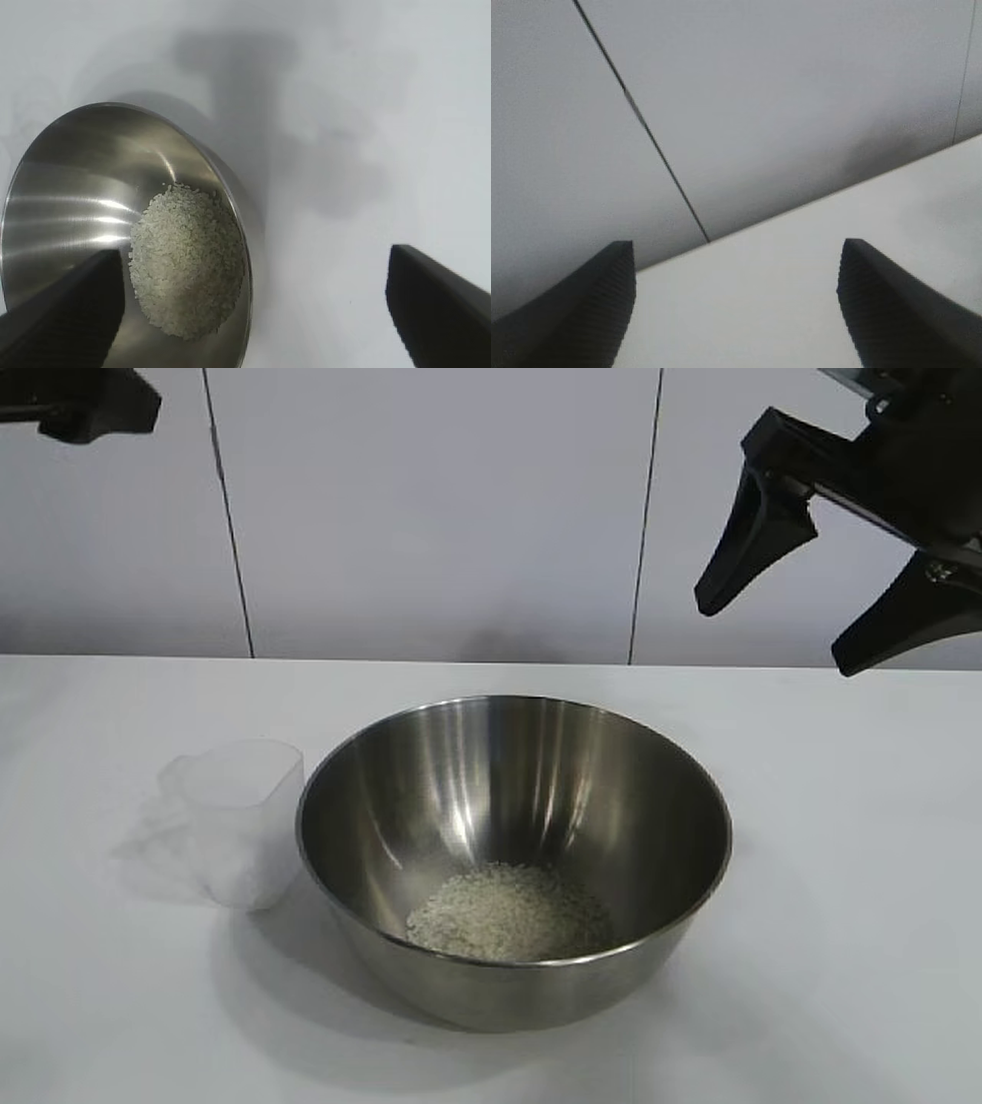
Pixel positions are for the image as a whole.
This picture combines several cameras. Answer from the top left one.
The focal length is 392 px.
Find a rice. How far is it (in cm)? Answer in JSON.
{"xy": [184, 263], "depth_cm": 30.5}
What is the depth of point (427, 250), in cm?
24.5
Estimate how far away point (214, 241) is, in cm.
29.6
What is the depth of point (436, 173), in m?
0.24
